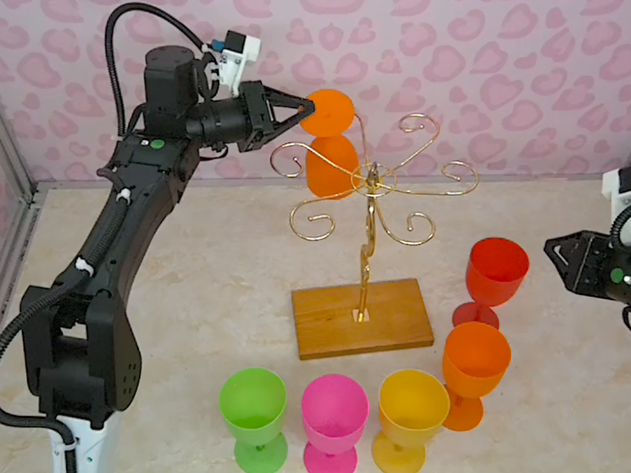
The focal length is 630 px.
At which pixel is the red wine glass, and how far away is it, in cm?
(496, 269), 90.5 cm
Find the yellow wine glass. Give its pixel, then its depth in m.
(414, 404), 0.804 m
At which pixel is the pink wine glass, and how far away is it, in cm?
(336, 406), 82.1 cm
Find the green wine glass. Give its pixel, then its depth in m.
(253, 402), 0.829 m
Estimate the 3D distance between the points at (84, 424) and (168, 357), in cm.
39.9
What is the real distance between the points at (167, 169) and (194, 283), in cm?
42.8
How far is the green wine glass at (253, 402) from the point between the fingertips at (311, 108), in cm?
39.4
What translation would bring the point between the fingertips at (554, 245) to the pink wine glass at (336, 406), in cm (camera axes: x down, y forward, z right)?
20.9, 5.1, -26.1
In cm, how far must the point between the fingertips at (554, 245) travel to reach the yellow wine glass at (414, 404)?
26.3
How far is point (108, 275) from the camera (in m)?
0.596
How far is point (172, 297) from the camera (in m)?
1.074
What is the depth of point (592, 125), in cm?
117.8
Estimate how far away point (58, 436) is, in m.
0.607
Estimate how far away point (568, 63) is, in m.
1.070
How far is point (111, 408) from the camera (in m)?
0.602
